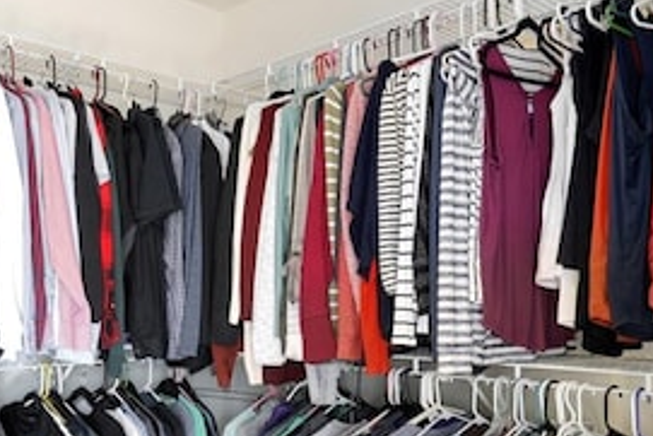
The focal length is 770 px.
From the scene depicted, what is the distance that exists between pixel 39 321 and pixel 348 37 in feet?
4.21

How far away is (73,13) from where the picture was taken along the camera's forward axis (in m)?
3.12

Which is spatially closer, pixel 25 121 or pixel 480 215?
pixel 480 215

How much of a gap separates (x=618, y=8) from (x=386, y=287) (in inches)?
32.3

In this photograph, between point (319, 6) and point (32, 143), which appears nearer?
point (32, 143)

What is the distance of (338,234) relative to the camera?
2168 mm

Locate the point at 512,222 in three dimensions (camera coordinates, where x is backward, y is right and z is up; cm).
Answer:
(-190, 45, -2)

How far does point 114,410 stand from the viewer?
101 inches

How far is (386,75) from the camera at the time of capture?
2.14 metres

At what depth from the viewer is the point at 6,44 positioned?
2.66m

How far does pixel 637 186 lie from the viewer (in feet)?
5.47

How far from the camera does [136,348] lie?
2.42m

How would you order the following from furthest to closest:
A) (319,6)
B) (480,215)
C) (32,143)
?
(319,6), (32,143), (480,215)

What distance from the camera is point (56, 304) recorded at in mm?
2215

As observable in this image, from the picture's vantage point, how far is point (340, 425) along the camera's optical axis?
2.31 meters

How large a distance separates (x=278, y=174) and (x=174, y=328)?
0.63 metres

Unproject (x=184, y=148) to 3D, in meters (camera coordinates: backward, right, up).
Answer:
(-2.67, -0.49, 0.23)

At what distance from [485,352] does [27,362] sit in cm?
150

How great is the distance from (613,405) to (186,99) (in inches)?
85.5

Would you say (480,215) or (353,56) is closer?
(480,215)

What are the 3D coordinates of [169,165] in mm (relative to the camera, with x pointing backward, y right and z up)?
(-2530, -515, 167)

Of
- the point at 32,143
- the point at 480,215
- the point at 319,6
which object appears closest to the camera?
the point at 480,215

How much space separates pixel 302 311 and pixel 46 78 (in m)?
1.47
